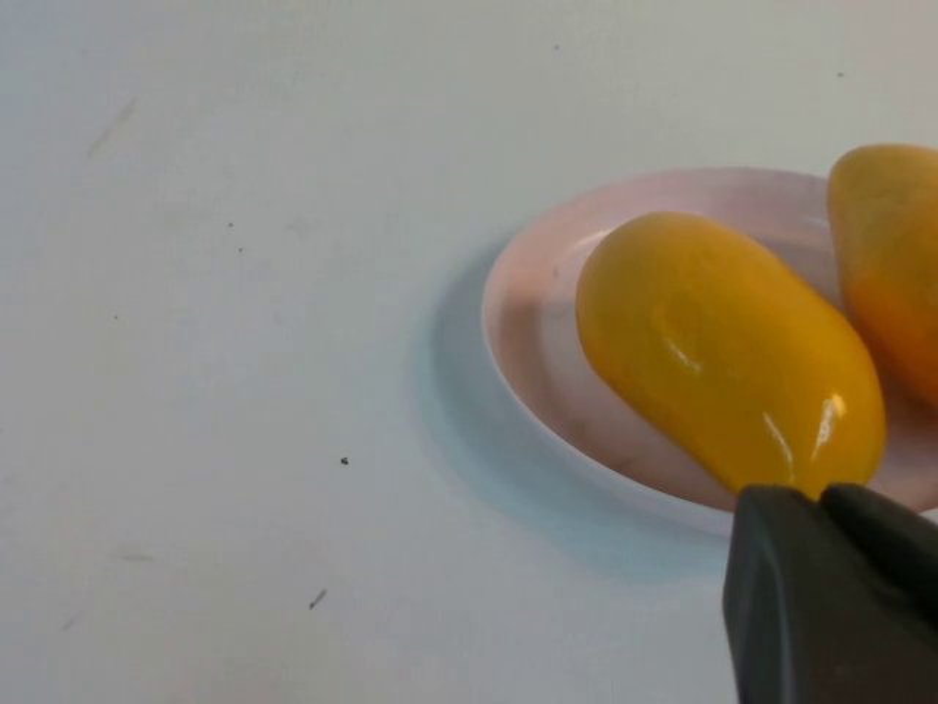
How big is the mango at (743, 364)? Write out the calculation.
Actual size ≈ 10.9 cm
Endpoints: (599, 243), (871, 473)
Size in pixels = √((871 − 599)² + (473 − 243)²) = 356 px
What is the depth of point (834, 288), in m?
0.34
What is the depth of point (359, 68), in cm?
51.3
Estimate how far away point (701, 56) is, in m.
0.50
